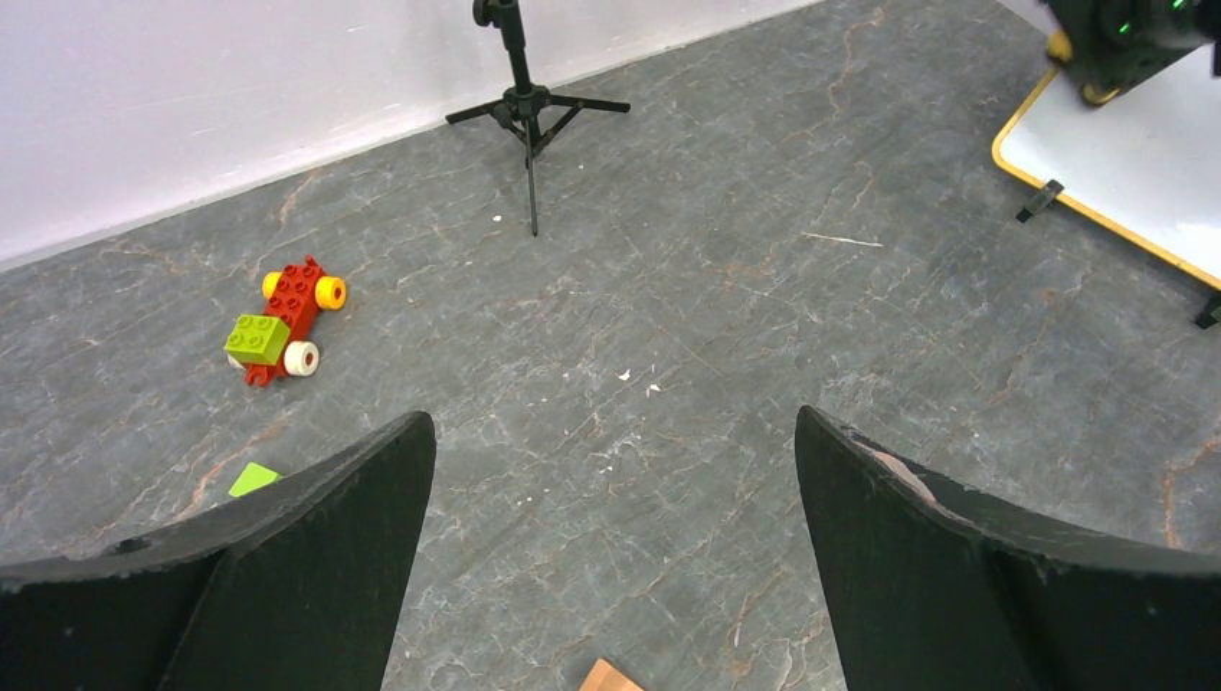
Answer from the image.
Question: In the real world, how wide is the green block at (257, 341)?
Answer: approximately 3.7 centimetres

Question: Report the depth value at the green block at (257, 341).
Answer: approximately 45.6 centimetres

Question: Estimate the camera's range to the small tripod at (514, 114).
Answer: approximately 55.8 centimetres

